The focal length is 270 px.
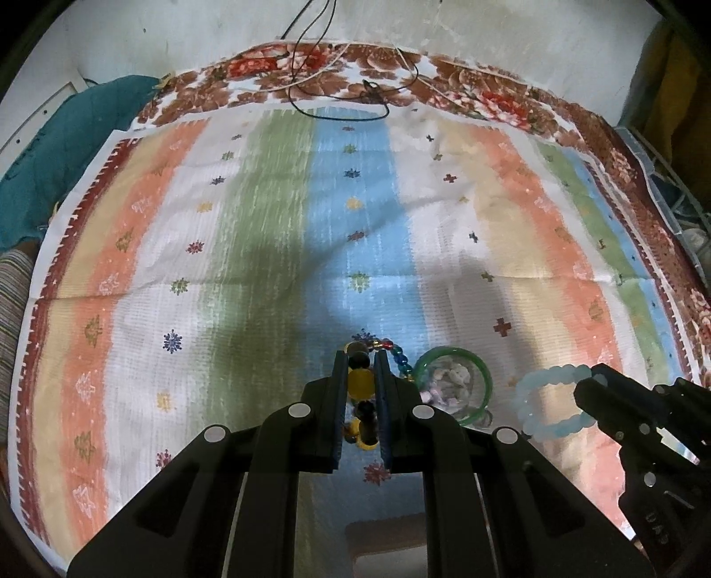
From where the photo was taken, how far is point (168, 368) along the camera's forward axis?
20.3 cm

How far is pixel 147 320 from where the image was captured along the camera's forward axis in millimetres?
219

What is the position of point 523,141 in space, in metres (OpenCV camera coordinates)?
(0.380, -0.354, 0.479)

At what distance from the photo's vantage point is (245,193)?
31.3cm

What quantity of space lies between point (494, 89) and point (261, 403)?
87.1 cm

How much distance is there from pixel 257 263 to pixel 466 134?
0.46 m

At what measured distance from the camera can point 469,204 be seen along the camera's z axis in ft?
1.08

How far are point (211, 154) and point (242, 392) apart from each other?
1.195 feet

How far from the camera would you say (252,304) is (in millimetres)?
246

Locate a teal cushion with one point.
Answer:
[67,156]

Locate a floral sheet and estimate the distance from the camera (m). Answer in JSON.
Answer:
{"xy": [467, 80], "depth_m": 0.531}

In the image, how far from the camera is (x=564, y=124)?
1.781 feet

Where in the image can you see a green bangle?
[453,356]

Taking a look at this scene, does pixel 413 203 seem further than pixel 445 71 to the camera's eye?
No

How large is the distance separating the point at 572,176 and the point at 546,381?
587mm

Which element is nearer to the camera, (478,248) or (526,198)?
(478,248)

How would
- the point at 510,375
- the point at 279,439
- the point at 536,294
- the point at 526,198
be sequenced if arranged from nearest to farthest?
the point at 279,439
the point at 510,375
the point at 536,294
the point at 526,198

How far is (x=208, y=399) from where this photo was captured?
19.6 cm

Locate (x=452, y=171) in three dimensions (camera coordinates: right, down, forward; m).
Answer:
(0.140, -0.184, 0.368)

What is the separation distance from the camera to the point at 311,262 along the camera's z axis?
27.4 cm

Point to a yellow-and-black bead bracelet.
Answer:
(360, 383)
